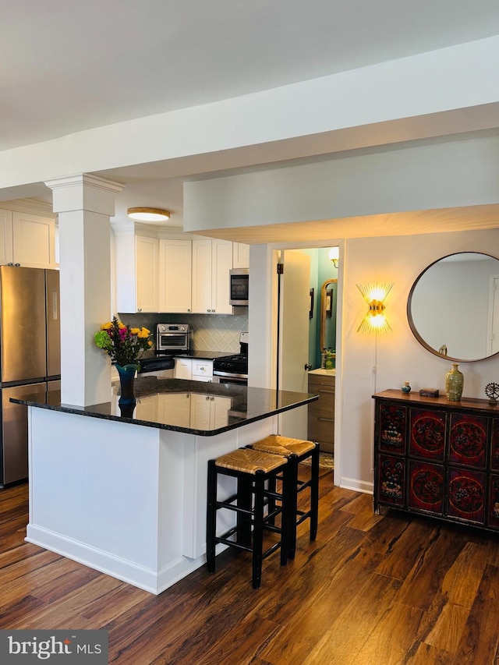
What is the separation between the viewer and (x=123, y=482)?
273cm

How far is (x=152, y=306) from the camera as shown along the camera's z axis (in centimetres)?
602

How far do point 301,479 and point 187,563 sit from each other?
1.75 metres

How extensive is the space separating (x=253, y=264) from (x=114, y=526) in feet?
8.59

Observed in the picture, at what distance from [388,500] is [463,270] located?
68.7 inches

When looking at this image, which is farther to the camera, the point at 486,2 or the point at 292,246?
the point at 292,246

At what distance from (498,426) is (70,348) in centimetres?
273

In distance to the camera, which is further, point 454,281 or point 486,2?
point 454,281

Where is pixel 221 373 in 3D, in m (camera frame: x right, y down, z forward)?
(-0.32, 0.46, 5.57)

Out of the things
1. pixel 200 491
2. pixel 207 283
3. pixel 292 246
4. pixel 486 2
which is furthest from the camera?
pixel 207 283

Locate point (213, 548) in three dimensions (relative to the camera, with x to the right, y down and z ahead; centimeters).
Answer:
(-20, 121, 279)

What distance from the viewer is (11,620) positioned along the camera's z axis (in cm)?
232

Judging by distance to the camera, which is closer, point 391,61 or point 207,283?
point 391,61

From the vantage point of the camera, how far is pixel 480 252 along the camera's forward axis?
3.53 meters

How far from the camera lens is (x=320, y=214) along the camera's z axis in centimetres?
315

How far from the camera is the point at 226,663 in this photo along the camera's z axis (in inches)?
82.1

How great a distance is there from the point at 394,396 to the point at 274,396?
0.90 metres

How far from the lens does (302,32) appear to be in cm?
177

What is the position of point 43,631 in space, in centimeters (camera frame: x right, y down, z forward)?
(-94, 135, 226)

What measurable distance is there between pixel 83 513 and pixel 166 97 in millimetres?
2314

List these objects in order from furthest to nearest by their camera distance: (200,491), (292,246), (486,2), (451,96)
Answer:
(292,246)
(200,491)
(451,96)
(486,2)

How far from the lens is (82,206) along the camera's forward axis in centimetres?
294

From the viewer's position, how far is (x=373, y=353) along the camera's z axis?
13.3 ft
